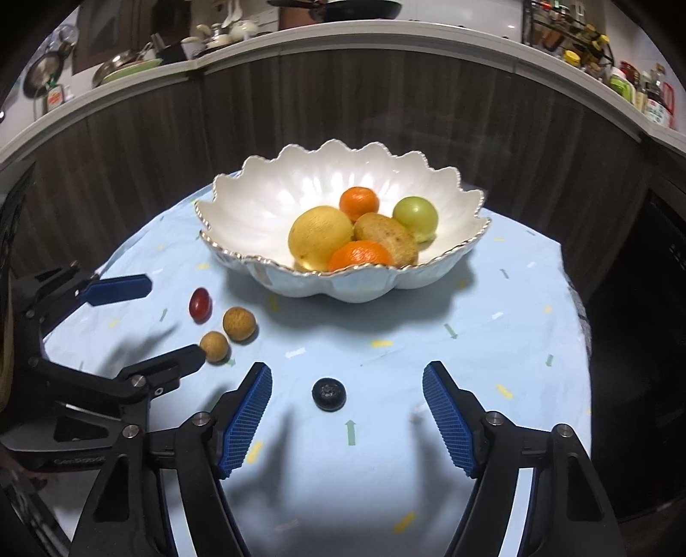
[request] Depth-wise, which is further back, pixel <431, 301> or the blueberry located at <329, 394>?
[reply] pixel <431, 301>
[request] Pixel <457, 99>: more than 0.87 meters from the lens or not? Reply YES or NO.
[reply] NO
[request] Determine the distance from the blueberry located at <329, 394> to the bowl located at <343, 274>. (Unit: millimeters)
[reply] 73 millimeters
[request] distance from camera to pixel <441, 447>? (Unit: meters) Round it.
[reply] 0.13 meters
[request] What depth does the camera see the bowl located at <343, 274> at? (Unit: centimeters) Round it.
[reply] 15 centimeters
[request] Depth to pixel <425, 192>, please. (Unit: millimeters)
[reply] 298 millimeters
